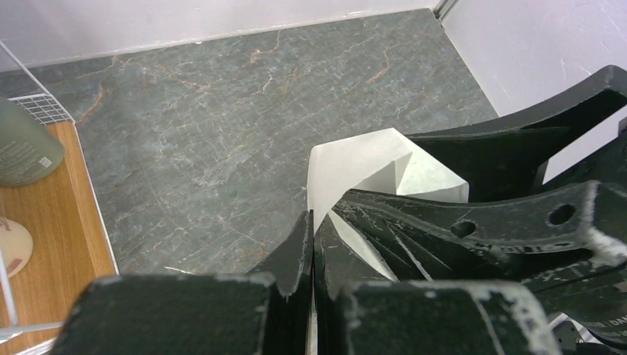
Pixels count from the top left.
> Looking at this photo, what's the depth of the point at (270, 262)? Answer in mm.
87
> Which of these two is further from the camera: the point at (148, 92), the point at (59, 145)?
point at (148, 92)
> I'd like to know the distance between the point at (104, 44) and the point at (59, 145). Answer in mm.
194
